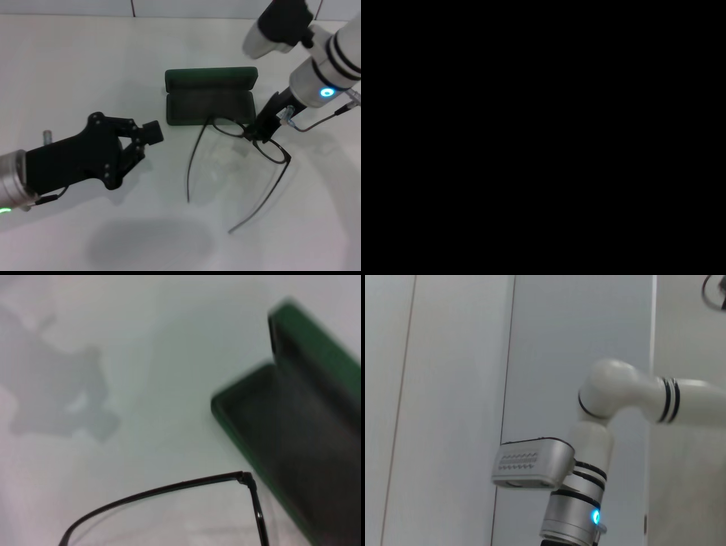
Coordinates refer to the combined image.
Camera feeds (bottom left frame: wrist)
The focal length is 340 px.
the depth at pixel (187, 445)? Tell me briefly.
226 millimetres, roughly.
Depth estimate for pixel (197, 366), please. Tell me briefly.
Roughly 250 millimetres from the viewpoint.
Give me the depth of pixel (240, 342). Tell me briefly.
257 millimetres or so.
Find the depth of pixel (154, 413). Tell me briefly.
Around 237 millimetres.
Estimate the distance that separates pixel (165, 407) and pixel (197, 366). Tell me briefly.
39 millimetres
Camera-to-pixel (165, 407) range? Tell me briefly.
238 millimetres.
